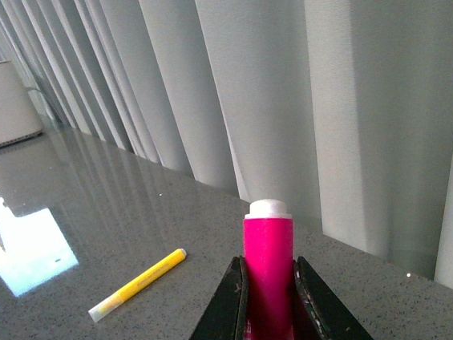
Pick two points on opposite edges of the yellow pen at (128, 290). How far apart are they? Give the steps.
True span: about 13.3 cm
Edges: (91, 316), (184, 251)
Span in pixels = sqrt((184 - 91)^2 + (316 - 251)^2) = 113 px
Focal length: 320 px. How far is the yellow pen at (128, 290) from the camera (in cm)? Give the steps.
Distance from the camera = focal length * true span / span in pixels = 320 * 13.3 / 113 = 37.7 cm
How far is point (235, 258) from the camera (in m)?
0.10
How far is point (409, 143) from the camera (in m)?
0.33
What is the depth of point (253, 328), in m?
0.09
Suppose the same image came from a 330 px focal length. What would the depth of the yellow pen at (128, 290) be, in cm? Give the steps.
Distance from the camera = focal length * true span / span in pixels = 330 * 13.3 / 113 = 38.8 cm
